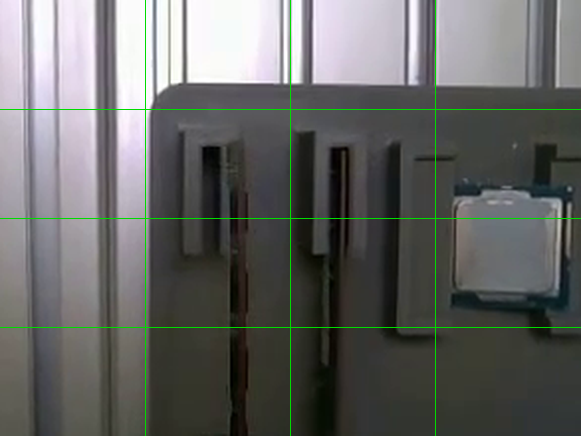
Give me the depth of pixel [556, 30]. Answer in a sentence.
Seen from the camera, pixel [556, 30] lies at a depth of 26.0 centimetres.
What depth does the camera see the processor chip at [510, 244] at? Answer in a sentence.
In this image, the depth of the processor chip at [510, 244] is roughly 24.3 centimetres.
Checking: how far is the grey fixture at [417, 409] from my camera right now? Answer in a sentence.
Relative to the camera, the grey fixture at [417, 409] sits at a depth of 25.1 centimetres.
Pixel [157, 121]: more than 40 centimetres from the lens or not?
no
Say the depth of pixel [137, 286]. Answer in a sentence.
The depth at pixel [137, 286] is 23.9 centimetres.
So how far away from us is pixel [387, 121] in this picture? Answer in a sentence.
Looking through the camera, pixel [387, 121] is about 24.3 centimetres away.
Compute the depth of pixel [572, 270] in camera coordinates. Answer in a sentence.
Pixel [572, 270] lies at roughly 24.7 centimetres from the camera.
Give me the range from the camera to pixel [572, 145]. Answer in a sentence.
Pixel [572, 145] appears at a camera distance of 24.3 centimetres.
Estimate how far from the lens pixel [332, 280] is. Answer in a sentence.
Along the camera's viewing axis, pixel [332, 280] is 23.4 centimetres out.
